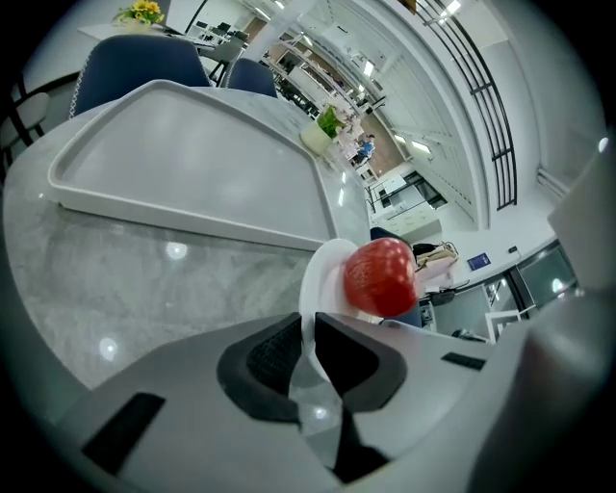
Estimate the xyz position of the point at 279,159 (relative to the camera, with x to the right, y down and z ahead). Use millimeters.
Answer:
(-54, -165, 261)

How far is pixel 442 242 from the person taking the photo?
8.049ft

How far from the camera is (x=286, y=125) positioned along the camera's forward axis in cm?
40.8

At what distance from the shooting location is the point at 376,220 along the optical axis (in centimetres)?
446.0

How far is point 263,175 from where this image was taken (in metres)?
0.213

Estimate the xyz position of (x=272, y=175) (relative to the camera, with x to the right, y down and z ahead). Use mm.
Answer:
(-57, -113, 228)

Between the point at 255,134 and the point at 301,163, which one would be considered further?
the point at 301,163

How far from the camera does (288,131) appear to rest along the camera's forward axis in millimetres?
392

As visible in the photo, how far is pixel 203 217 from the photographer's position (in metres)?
0.117

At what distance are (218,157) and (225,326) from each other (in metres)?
0.205

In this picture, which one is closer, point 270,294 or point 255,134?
point 270,294

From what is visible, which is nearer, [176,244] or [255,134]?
[176,244]

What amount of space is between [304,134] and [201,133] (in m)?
0.364

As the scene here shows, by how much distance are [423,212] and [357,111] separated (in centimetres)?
306.2

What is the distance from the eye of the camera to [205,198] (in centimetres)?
13.6

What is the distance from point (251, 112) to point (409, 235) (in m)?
4.112

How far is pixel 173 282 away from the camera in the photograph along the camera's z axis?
9.5 centimetres
